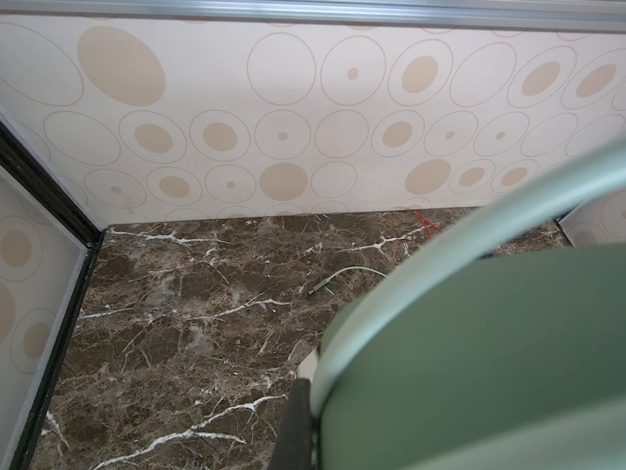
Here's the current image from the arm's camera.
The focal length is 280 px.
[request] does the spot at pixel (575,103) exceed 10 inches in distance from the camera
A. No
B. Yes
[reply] B
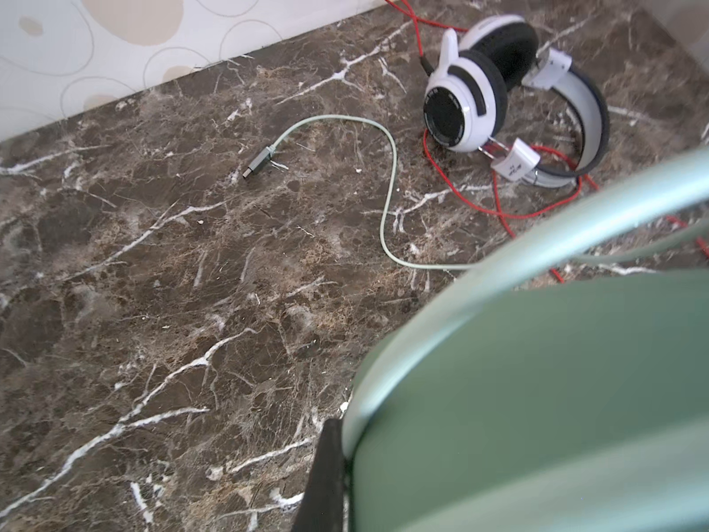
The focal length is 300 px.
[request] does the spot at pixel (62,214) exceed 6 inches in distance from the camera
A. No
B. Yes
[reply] B
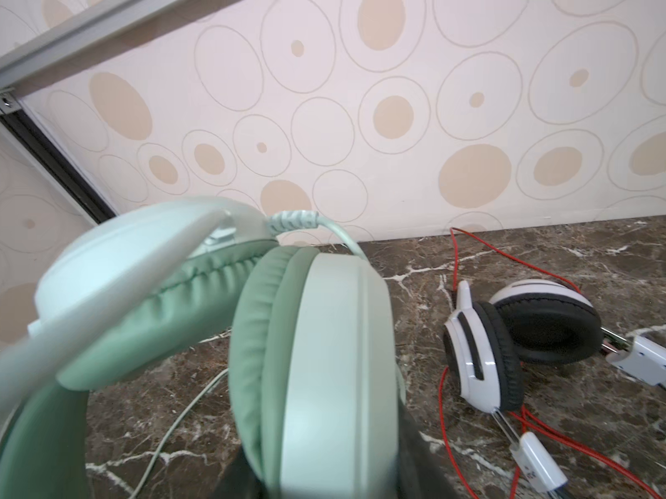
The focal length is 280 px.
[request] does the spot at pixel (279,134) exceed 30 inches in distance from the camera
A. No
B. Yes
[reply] A
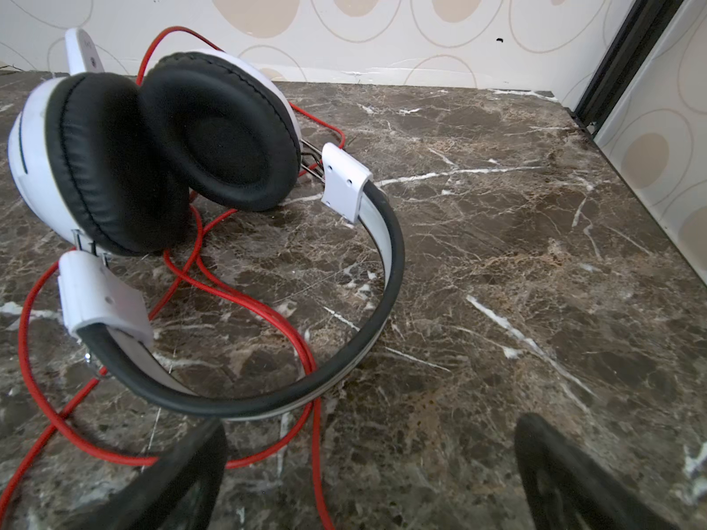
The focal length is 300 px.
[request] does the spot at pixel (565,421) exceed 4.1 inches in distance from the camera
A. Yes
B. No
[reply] A
